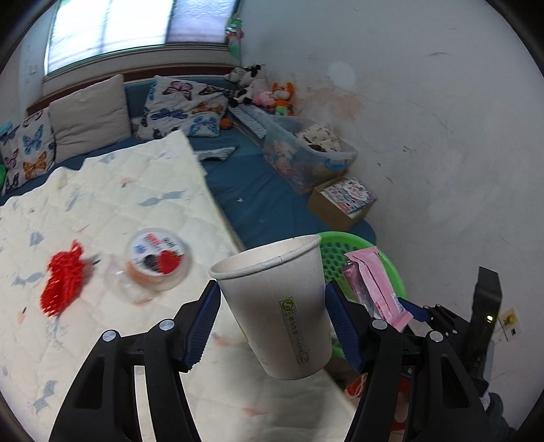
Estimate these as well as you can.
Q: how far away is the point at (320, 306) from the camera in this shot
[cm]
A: 10.8 centimeters.
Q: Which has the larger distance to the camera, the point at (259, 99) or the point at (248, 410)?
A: The point at (259, 99).
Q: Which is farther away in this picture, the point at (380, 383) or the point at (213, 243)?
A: The point at (213, 243).
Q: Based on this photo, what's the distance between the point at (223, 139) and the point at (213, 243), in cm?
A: 110.5 centimeters.
